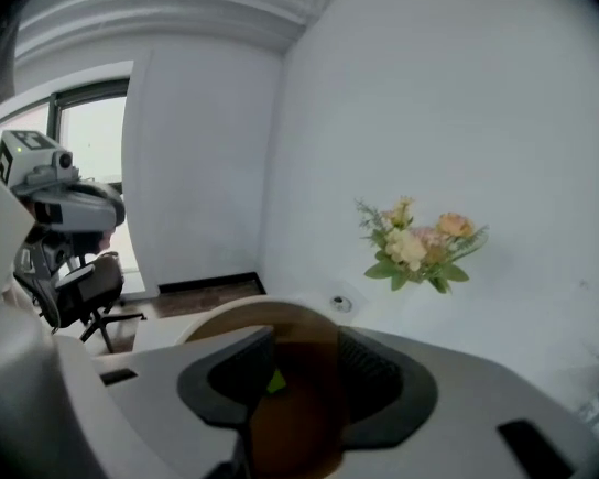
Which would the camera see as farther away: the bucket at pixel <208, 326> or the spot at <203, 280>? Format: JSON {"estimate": "spot at <203, 280>"}
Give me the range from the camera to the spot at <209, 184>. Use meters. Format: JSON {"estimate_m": 1.142}
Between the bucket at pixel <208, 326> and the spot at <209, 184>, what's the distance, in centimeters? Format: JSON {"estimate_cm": 126.2}
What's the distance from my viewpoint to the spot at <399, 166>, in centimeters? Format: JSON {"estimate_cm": 35.8}
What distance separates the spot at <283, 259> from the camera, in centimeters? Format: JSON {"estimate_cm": 100.7}
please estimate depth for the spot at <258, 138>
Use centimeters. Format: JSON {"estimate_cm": 114.2}
